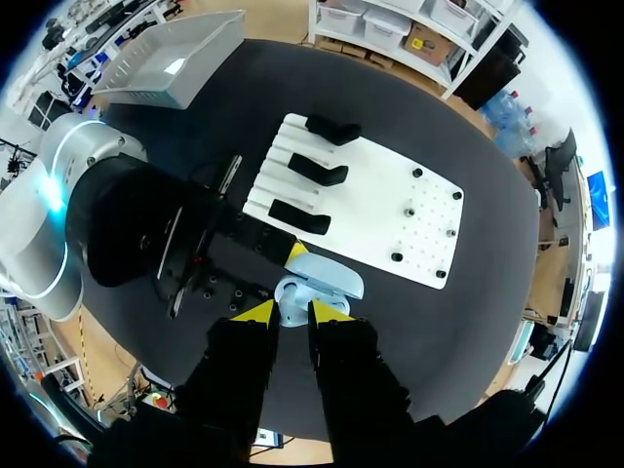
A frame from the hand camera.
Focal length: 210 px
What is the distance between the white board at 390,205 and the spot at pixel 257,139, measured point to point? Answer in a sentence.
A straight line from the white board at 390,205 to the spot at pixel 257,139 would be 19.8 centimeters long.
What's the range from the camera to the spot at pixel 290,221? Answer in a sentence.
From the lens, the spot at pixel 290,221 is about 22.4 centimeters away.
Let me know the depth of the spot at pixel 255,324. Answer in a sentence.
Measured from the camera, the spot at pixel 255,324 is 7.9 centimeters away.
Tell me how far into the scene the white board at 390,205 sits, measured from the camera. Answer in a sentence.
The scene depth at the white board at 390,205 is 24.6 centimeters.
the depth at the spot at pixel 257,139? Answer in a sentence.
By my estimate, the spot at pixel 257,139 is 26.3 centimeters from the camera.
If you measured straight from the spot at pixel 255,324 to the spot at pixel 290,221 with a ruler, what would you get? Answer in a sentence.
The estimated distance from the spot at pixel 290,221 to the spot at pixel 255,324 is 15.3 centimeters.
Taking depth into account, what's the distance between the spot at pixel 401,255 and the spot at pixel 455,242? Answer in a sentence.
From the spot at pixel 401,255 to the spot at pixel 455,242 it is 10.9 centimeters.
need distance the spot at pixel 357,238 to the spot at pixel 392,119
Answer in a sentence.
The segment joining the spot at pixel 357,238 and the spot at pixel 392,119 has a length of 19.8 centimeters.
